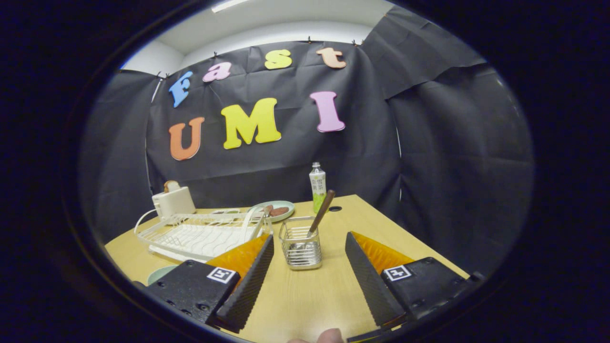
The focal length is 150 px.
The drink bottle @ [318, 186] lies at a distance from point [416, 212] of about 67cm.
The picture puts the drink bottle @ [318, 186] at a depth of 56cm.
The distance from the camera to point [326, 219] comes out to 51cm.
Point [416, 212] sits 73cm from the camera.
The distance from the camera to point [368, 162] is 89cm.
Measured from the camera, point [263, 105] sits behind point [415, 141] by 12cm.
